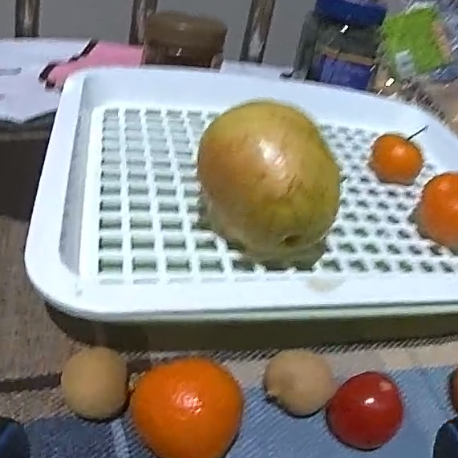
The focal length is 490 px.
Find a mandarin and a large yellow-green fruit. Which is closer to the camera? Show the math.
Mandarin: pixel (187, 411), depth ≈ 14.8 cm
Large yellow-green fruit: pixel (269, 179), depth ≈ 20.3 cm
Depths: 14.8 < 20.3
Closer to the camera: mandarin
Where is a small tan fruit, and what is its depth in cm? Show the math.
Position in the image: (94, 381)
Edges: (94, 346), (94, 420)
Size in the image = 420 - 346 = 74 px
True size ≈ 2.6 cm
Distance from the camera = focal length × true size / size in the image = 490 × 2.6 / 74 = 17.2 cm
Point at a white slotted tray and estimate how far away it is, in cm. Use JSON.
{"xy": [52, 249], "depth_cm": 18.6}
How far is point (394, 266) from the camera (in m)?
0.259
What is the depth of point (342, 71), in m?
0.393
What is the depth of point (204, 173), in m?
0.223
